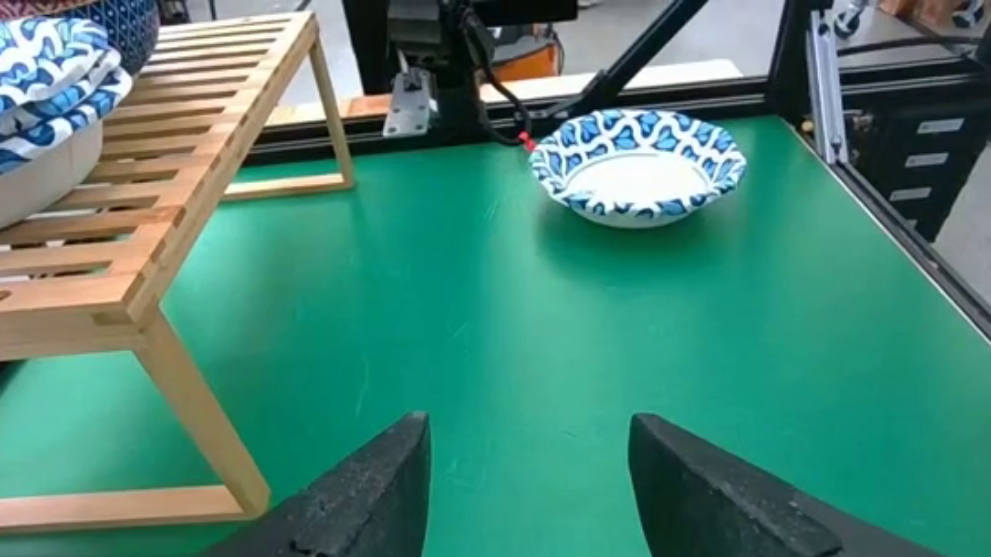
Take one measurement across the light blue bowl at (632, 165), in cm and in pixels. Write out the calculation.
Physical size ≈ 18.1 cm
Opposite edges: (532, 168), (745, 168)
Size in the image = 745 - 532 = 213 px
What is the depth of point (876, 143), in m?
0.66
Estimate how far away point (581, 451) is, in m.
0.36
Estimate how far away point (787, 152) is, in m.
0.59
